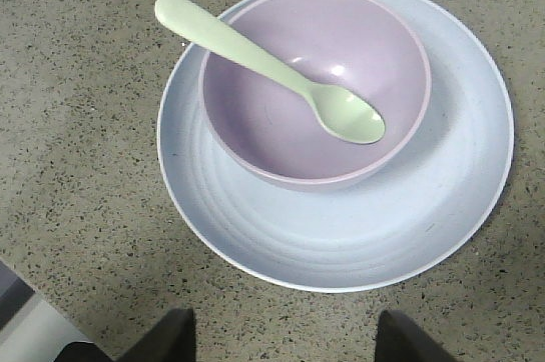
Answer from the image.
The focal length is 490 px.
pre-approach gripper alignment for the spoon at [345, 115]: 40 mm to the right and 19 mm up
gap fingertips the bowl at [352, 43]: 259 mm
gripper tip distance to the plate at [374, 233]: 201 mm
